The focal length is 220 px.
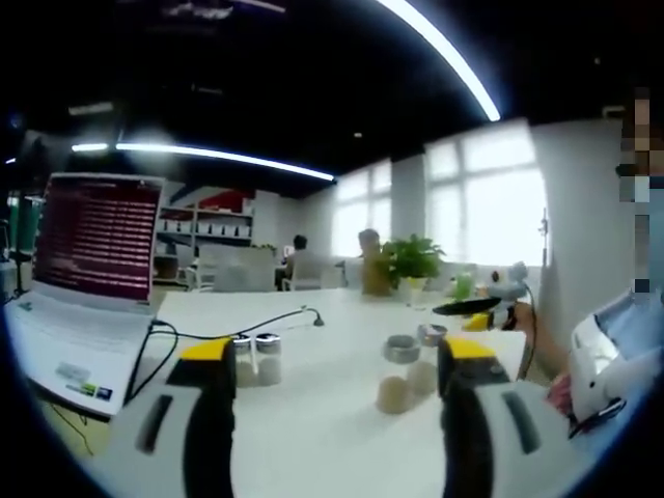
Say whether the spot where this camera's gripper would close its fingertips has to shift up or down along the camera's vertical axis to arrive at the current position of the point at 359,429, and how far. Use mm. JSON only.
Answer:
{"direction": "down", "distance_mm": 206}

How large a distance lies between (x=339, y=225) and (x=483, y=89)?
3.60m

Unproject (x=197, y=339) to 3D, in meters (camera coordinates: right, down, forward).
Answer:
(-0.361, 0.241, 0.435)

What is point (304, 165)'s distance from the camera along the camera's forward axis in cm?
427.1

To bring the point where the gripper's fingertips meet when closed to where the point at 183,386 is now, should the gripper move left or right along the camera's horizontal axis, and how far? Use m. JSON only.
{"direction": "left", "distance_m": 0.058}

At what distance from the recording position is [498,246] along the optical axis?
6.470 ft

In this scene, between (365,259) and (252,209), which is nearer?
(365,259)

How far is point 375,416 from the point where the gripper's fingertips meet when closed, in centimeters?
25.0

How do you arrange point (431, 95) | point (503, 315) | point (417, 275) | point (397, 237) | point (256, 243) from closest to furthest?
1. point (503, 315)
2. point (417, 275)
3. point (431, 95)
4. point (397, 237)
5. point (256, 243)

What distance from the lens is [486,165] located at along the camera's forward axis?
209.9 cm

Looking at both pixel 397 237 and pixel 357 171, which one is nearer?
pixel 397 237

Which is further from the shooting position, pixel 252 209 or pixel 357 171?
pixel 252 209

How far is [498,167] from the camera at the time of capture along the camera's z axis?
6.425ft

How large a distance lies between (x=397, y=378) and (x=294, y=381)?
0.652ft

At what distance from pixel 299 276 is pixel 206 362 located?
2.78m

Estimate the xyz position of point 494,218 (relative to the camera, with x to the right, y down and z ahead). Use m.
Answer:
(1.821, -0.323, 2.027)

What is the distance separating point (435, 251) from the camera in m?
1.13

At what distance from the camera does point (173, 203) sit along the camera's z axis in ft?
13.04

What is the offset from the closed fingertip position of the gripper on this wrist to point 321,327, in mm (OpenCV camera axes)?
(-52, 215, 549)

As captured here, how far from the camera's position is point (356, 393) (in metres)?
0.32

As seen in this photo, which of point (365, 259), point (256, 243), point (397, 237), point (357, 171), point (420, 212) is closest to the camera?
point (365, 259)

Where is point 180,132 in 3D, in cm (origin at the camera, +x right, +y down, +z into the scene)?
(-264.7, -191.1, 253.7)

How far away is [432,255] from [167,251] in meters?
5.08

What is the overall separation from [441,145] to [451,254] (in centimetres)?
155.4

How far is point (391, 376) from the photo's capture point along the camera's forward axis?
0.26m

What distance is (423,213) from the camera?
9.347 ft

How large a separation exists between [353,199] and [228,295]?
11.453ft
